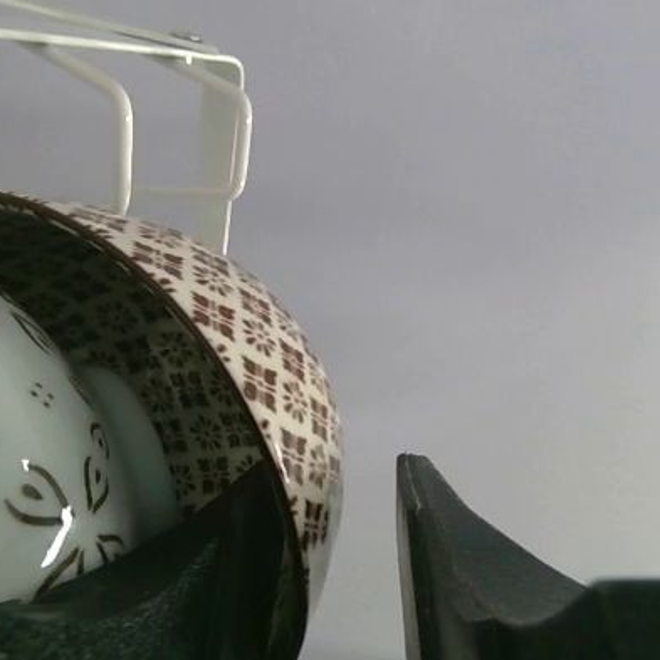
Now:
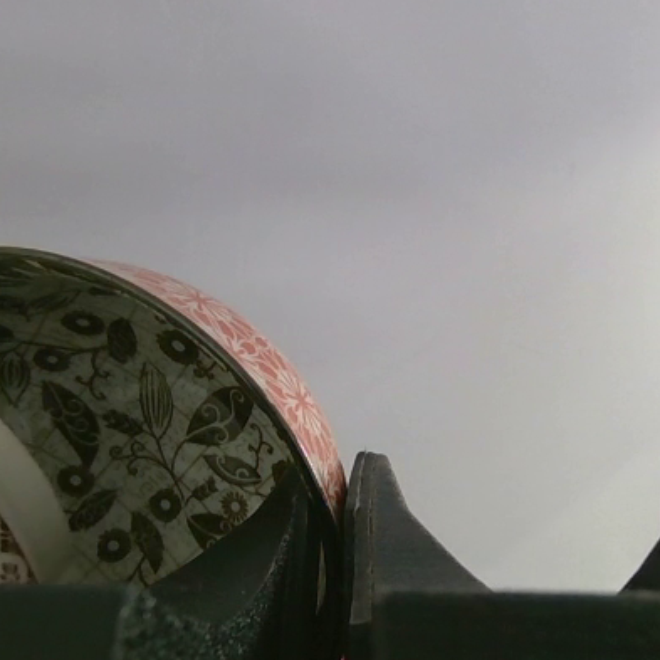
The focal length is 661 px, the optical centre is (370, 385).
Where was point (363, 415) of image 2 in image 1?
[468, 452]
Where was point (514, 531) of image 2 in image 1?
hidden
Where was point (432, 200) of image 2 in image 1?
[553, 252]
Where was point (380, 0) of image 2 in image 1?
[522, 73]
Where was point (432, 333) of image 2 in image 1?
[542, 378]
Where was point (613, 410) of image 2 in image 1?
out of view
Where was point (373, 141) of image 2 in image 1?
[504, 195]
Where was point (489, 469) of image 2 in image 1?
[586, 521]
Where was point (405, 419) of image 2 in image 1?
[508, 460]
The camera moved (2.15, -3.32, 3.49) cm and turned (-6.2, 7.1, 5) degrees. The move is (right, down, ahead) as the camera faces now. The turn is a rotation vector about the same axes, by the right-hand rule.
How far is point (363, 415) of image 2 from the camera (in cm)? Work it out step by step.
Match in image 1: (468, 452)
Lens distortion: small
With the camera's turn undone = (468, 452) rotated by (6.2, -7.1, -5) degrees = (387, 375)
Shift in y = 375 - 415 = -40 px
Pixels from centre = 375 - 385 = -10 px
Depth = (focal length · move down - pixels from centre · move ahead) / shift = (661 · (-3.32) - (-10) · 3.49) / (-40) = (-2194.52 - (-34.9)) / (-40) = -2159.62 / (-40) = 54.0 cm
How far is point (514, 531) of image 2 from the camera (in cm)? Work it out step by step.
Match in image 1: hidden, so can't triangulate
Depth by eye ≈ 68.2 cm
